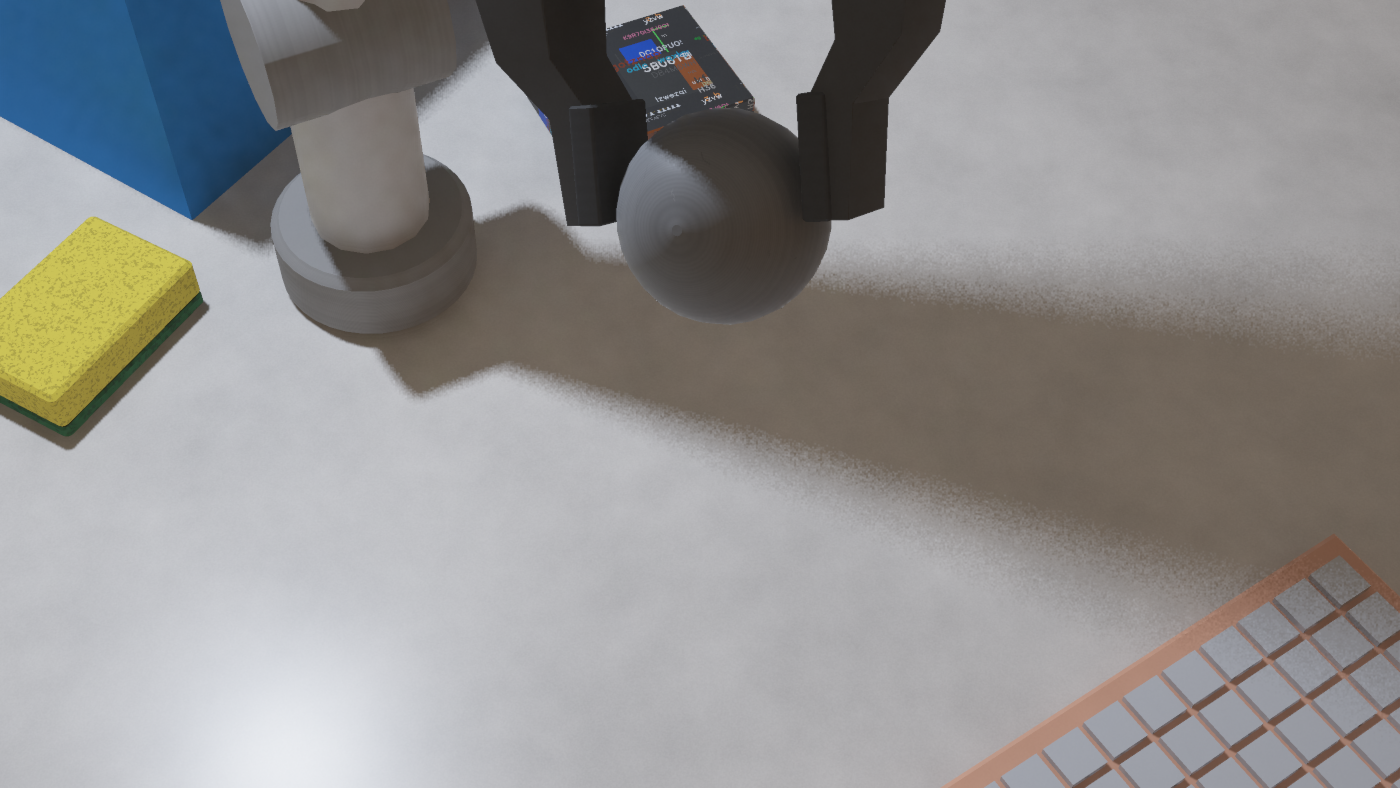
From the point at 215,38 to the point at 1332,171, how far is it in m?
0.51

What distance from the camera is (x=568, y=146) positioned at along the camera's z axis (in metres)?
0.33

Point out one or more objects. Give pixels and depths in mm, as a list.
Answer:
- ball [719,217]: 308 mm

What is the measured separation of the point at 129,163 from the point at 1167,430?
46.7 centimetres

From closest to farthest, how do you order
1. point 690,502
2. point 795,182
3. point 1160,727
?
1. point 795,182
2. point 1160,727
3. point 690,502

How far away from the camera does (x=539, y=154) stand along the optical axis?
0.78 m

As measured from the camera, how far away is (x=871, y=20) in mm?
296

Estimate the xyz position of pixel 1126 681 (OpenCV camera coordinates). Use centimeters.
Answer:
(15.5, 10.4, 60.0)

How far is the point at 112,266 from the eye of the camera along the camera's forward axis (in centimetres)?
69.1

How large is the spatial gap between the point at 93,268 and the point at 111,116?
2.90 inches

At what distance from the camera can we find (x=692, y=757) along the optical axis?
592 mm

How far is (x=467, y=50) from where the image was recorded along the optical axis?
0.82m

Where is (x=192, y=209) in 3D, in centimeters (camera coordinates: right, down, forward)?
(-22.7, -8.2, 74.0)

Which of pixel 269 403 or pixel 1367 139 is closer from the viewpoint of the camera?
pixel 269 403

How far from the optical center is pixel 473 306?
71.8 cm

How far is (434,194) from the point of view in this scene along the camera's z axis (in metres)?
0.71

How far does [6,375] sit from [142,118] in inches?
4.95

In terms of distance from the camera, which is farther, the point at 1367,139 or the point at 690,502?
the point at 1367,139
